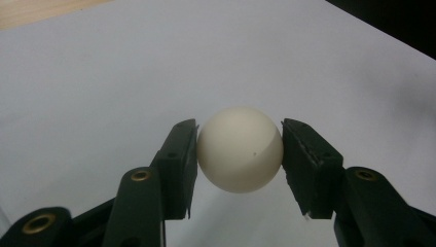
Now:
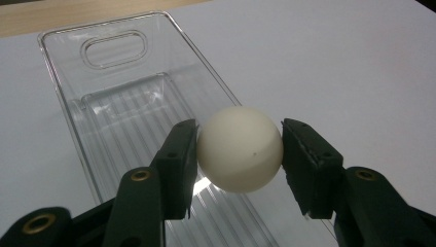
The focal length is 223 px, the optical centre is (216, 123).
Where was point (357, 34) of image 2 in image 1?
[242, 32]
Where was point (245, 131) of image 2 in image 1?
moved
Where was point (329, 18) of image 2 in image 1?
[211, 17]
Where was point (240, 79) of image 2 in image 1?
[80, 122]
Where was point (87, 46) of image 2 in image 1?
out of view
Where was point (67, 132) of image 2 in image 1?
out of view
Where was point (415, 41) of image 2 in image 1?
[304, 31]
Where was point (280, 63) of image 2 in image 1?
[142, 86]
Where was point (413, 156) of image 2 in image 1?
hidden
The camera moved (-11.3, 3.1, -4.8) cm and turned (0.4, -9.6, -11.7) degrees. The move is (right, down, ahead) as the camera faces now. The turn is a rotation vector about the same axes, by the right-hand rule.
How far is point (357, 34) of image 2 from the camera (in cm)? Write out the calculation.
In image 1: (242, 32)
Lens distortion: small
With the camera's turn undone = (242, 32) rotated by (-0.4, 9.6, 11.7) degrees = (299, 41)
Disparity in x = 299 - 357 = -58 px
Pixels from centre = 299 - 216 = 83 px
Depth = (focal length × move right - pixels from centre × move ahead) / disparity = (223 × (-11.3) - 83 × (-4.8)) / (-58) = (-2519.9 - (-398.4)) / (-58) = -2121.5 / (-58) = 36.6 cm
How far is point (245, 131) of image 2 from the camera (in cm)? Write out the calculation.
In image 1: it moved, so can't triangulate
Depth ≈ 8.8 cm
